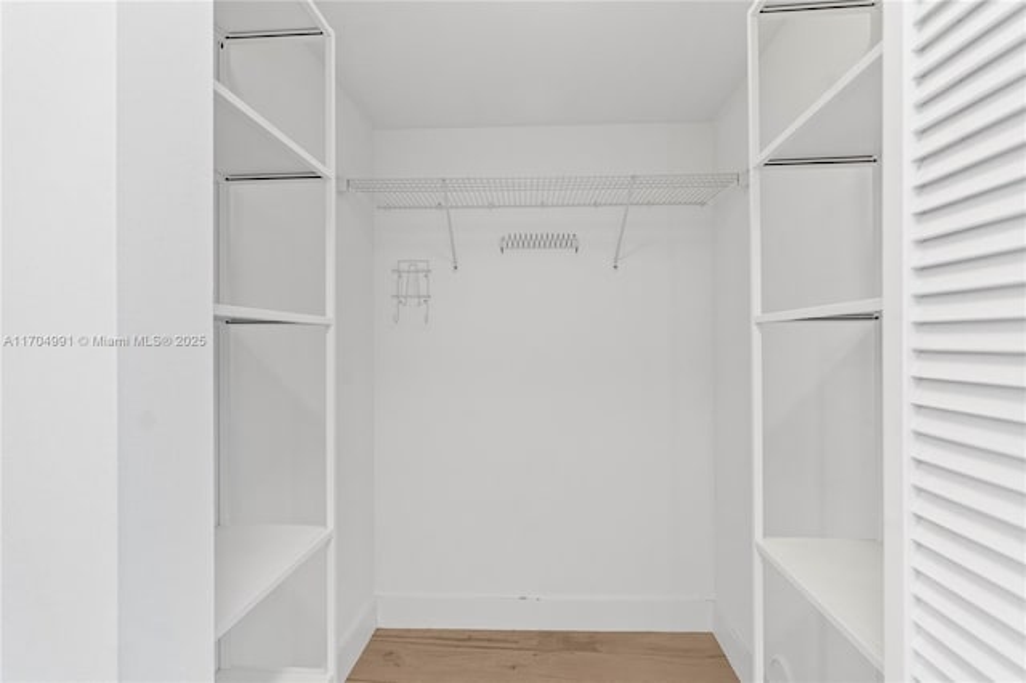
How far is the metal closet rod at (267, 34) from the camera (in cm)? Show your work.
Opposite edges: (223, 36), (323, 32)
True span: about 24.2 cm
Apparent span = sqrt((323 - 223)^2 + (36 - 32)^2) = 100 px
Focal length: about 610 px
Distance = focal length * true span / apparent span = 610 * 24.2 / 100 = 147.6 cm
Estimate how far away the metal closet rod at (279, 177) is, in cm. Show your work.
Opposite edges: (222, 177), (321, 175)
True span: about 27.3 cm
Apparent span = sqrt((321 - 222)^2 + (177 - 175)^2) = 99 px
Distance = focal length * true span / apparent span = 610 * 27.3 / 99 = 168.2 cm
